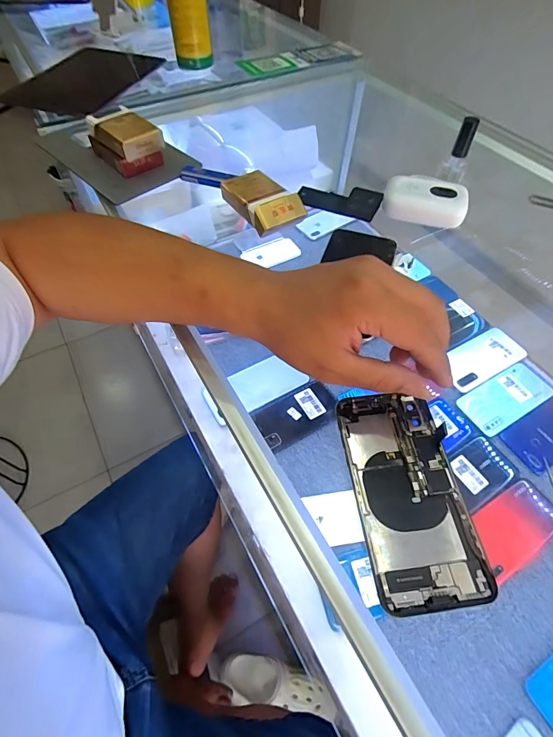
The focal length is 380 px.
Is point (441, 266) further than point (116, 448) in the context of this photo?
No

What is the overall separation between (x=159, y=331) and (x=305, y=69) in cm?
54.0

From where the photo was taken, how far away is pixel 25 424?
126.2 cm

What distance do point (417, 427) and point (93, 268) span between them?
0.277m

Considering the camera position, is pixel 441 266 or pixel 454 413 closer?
pixel 454 413

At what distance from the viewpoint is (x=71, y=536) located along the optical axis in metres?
0.567

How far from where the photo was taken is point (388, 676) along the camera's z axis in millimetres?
208

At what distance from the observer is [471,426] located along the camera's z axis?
0.575 metres

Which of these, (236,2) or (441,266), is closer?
(441,266)

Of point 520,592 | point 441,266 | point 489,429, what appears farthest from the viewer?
point 441,266

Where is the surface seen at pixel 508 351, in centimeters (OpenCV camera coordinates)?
(39.9, -2.9, 64.9)

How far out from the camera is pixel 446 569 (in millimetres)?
227

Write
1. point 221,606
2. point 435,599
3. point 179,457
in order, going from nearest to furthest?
point 435,599
point 179,457
point 221,606

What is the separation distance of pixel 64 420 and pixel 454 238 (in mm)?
1290

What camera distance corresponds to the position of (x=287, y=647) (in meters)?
0.906

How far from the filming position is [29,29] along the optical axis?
114.7 cm

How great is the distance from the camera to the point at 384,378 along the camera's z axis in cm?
24.2

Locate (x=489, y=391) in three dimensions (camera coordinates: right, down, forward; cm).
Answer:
(34.4, 3.6, 60.8)

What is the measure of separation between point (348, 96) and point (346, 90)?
10mm

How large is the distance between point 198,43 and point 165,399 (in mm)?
943

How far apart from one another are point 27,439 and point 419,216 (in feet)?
4.390

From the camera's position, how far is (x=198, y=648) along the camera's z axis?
76.4 centimetres

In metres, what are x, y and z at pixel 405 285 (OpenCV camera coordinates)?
(0.080, -0.051, 0.232)
